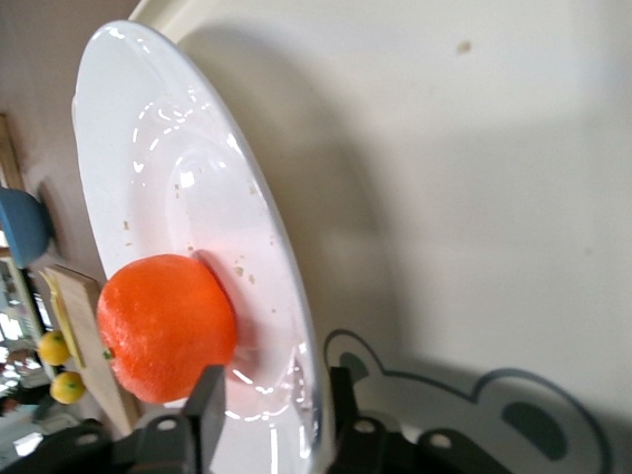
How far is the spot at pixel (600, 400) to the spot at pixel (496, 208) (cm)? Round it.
5 centimetres
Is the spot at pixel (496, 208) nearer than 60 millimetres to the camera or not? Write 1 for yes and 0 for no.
0
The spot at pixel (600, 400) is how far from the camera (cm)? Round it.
10 centimetres
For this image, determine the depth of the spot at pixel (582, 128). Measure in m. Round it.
0.09 metres
